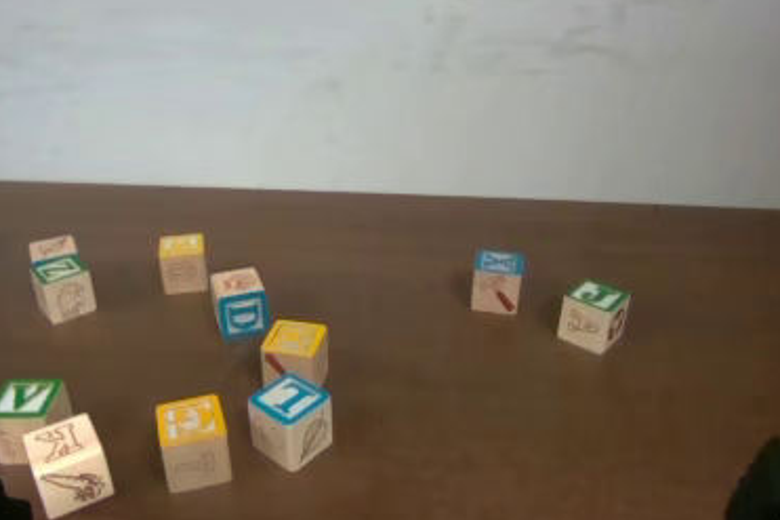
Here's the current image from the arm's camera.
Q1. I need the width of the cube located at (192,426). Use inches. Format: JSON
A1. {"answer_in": 1.2}

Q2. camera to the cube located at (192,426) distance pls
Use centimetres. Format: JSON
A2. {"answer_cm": 31.7}

